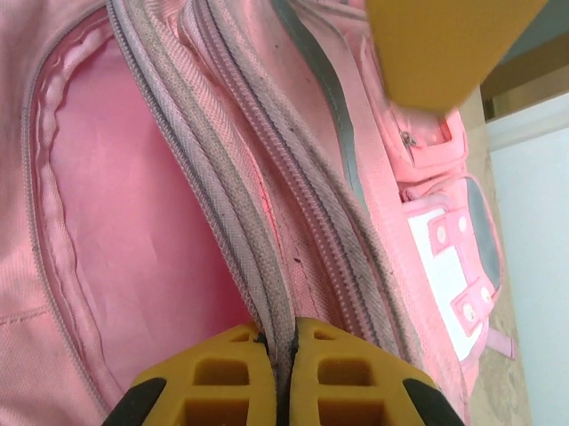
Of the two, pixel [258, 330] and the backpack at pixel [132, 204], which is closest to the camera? pixel [258, 330]
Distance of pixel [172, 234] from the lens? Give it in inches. around 5.7 in
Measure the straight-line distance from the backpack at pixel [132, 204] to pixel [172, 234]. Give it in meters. around 0.021 m
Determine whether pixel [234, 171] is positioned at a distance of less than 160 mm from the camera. yes
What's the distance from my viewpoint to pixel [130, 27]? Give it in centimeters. around 8.3 cm
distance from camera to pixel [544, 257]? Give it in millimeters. around 539 mm
